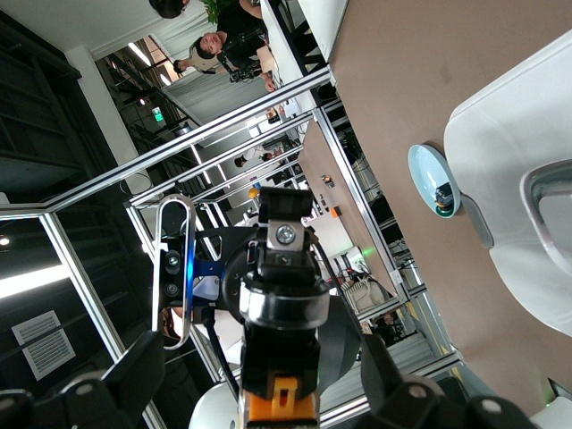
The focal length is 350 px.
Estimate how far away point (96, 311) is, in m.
1.319
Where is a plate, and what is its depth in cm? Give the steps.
Location: (430, 170)
Edges: (418, 144), (450, 216)
Apparent size = √((450 − 418)² + (216 − 144)²) = 79 px
Actual size ≈ 17.9 cm
Distance from the camera = focal length × actual size ÷ apparent size = 350 × 17.9 ÷ 79 = 79.3 cm
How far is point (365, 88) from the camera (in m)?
0.994
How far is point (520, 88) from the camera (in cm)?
23.7
